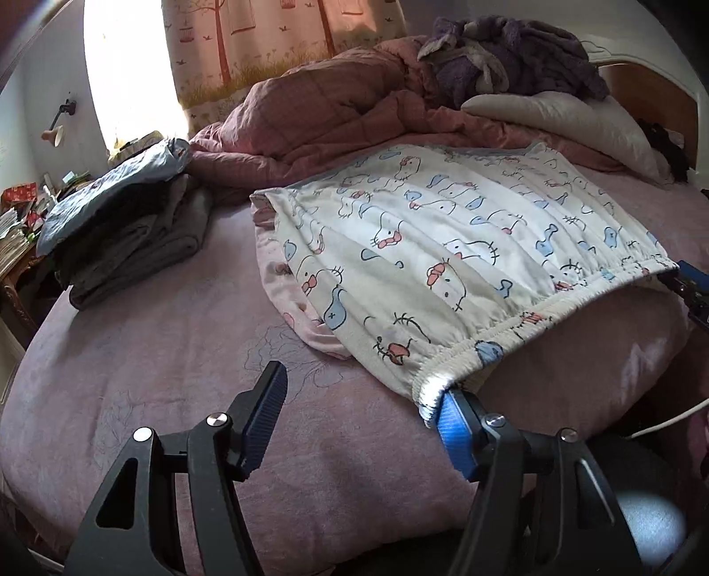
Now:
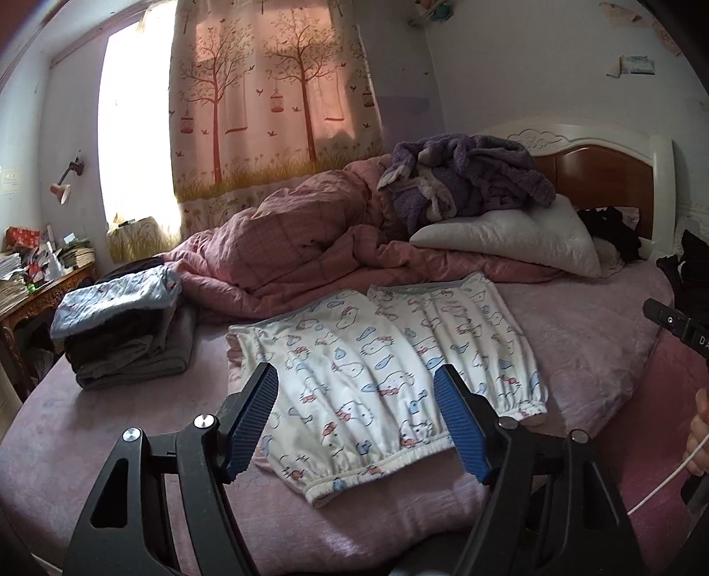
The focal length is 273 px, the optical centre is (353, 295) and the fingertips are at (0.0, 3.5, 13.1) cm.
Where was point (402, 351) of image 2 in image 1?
[493, 194]
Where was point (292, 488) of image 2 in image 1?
[387, 385]
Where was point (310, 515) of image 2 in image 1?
[427, 433]
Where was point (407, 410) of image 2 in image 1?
[537, 251]
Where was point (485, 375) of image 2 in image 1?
[605, 222]
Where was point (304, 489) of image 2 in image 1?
[418, 378]
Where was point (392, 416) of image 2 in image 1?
[525, 252]
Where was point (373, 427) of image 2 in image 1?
[503, 266]
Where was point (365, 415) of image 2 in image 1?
[483, 255]
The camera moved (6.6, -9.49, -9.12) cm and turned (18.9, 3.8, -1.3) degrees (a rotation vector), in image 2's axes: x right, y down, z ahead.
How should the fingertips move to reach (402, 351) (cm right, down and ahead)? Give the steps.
Same point in image 1: (493, 194)
Lens distortion: too large to triangulate
Depth by eye: about 37.5 cm
Right of the camera: about 6.9 cm
Down from the camera: about 7.9 cm
From the fingertips = (right, down, depth) - fingertips = (6.9, 7.9, 37.5) - (0.0, 3.5, 13.1) = (6.9, 4.4, 24.4) cm
Between the fingers? no
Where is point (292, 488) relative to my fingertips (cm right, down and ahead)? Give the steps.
Same point in image 1: (387, 385)
Lens distortion: too large to triangulate
Depth by eye: about 20.9 cm
Right of the camera: about -5.9 cm
Down from the camera: about 18.5 cm
From the fingertips = (right, down, depth) - fingertips = (-5.9, 18.5, 20.9) - (0.0, 3.5, 13.1) = (-5.9, 15.0, 7.8) cm
Between the fingers? no
